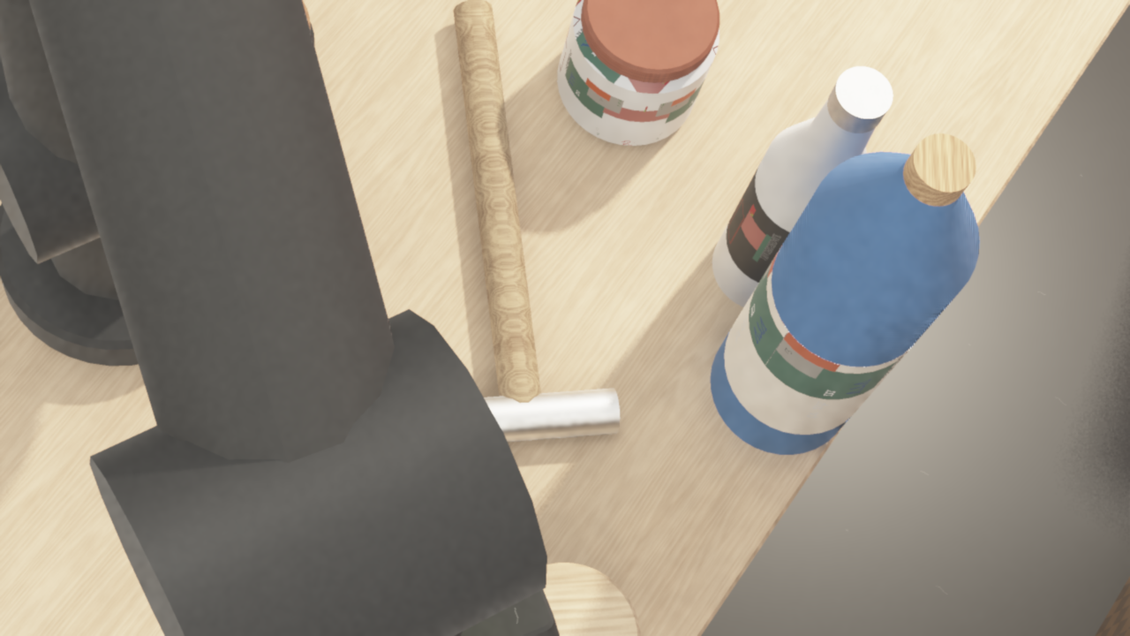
**Distance of the jar seen at (636, 65) from camera < 0.8 meters?**
No.

**At what distance from the camera does the bottle seen at (796, 177) appear?**
I'd say 1.070 meters.

**Which is farther away in this picture, the point at (1005, 195) or the hammer seen at (507, 256)?**
The point at (1005, 195) lies farther out.

**Is the point at (530, 503) less than 2 meters out from the lens?**
Yes.

**What's the distance between the jar seen at (636, 65) and the hammer seen at (507, 256)?**
It's about 0.136 meters.

**how far away is the point at (473, 631) from the camera in this shot**
About 0.757 meters from the camera.

**Can you tell me which is farther away, the point at (739, 212) or the point at (898, 198)?**
Farther: the point at (739, 212)

**Depth check: which is nearer the camera, the point at (571, 102) or the point at (65, 167)?**
The point at (65, 167) is closer to the camera.

